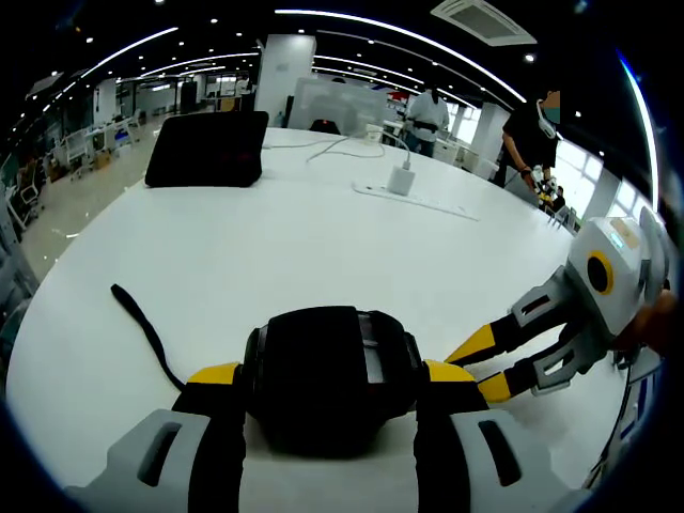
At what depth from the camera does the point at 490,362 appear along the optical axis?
0.17 meters

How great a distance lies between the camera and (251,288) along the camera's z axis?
8.00 inches

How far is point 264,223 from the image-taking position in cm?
28.3

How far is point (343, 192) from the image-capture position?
39.8cm

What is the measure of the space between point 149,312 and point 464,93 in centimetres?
705.9

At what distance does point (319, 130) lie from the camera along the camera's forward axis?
94.3 cm

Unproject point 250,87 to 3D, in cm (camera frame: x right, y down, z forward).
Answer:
(-184.2, -373.4, 355.7)

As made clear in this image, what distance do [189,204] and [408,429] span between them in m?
0.39

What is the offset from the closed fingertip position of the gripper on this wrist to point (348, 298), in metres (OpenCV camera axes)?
(0.009, -0.022, 0.098)

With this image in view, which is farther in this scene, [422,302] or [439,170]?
[439,170]

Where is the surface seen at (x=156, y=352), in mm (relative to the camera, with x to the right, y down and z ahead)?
(-136, 70, 120)

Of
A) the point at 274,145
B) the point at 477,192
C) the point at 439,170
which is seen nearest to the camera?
the point at 274,145

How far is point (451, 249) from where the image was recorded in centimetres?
32.1

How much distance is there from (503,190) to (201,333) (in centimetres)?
142.5

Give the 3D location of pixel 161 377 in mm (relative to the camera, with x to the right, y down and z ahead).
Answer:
(-127, 86, 112)

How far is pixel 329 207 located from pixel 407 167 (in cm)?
18.6

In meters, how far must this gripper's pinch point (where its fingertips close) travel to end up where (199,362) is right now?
0.11

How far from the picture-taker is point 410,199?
17.13 inches

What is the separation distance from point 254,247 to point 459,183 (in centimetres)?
75.3

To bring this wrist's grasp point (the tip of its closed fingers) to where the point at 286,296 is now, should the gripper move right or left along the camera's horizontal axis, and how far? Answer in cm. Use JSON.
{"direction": "left", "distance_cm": 4.9}

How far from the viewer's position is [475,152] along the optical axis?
454.3 cm

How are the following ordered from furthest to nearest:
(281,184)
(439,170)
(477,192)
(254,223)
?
(439,170)
(477,192)
(281,184)
(254,223)

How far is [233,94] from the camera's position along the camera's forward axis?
3.75m

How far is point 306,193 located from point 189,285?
244 millimetres

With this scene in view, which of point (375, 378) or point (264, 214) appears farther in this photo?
point (264, 214)

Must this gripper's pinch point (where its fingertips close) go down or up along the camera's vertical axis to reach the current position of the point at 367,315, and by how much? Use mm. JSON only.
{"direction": "up", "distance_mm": 36}

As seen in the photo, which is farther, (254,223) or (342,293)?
(254,223)
